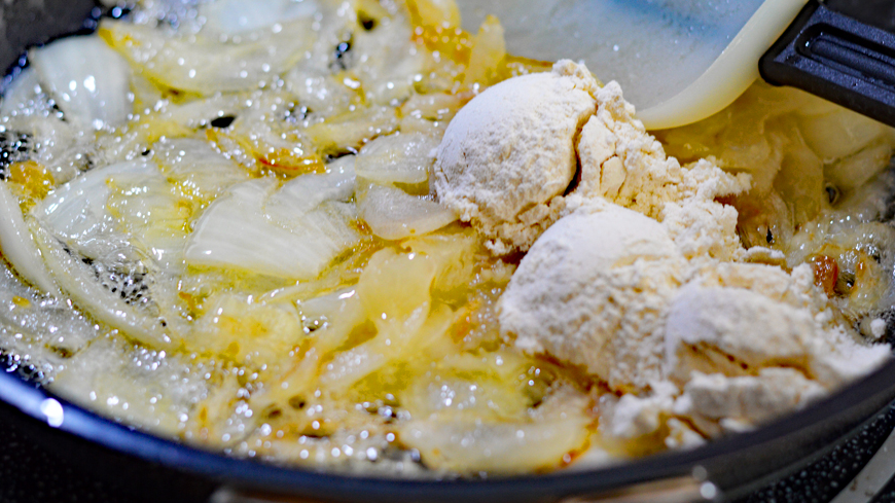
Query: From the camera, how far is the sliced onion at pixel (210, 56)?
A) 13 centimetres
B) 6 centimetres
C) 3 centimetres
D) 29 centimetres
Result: D)
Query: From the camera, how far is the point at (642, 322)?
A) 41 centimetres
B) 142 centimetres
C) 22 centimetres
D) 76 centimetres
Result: C)
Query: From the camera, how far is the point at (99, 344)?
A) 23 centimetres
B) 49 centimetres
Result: A)
